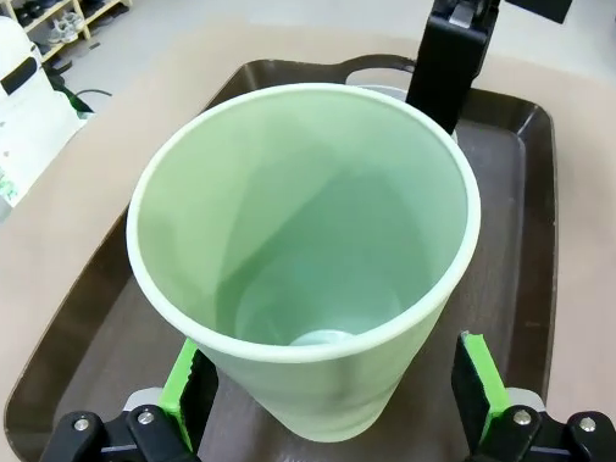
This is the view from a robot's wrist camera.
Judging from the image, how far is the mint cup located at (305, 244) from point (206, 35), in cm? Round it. Roughly 45 centimeters.
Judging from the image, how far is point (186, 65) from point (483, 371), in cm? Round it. Roughly 47 centimeters.
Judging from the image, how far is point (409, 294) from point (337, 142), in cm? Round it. Roughly 6 centimeters.
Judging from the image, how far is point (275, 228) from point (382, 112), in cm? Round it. Roughly 6 centimeters.
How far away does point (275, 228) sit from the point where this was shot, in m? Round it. 0.15 meters or so.
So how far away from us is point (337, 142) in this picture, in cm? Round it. Around 13 centimeters.
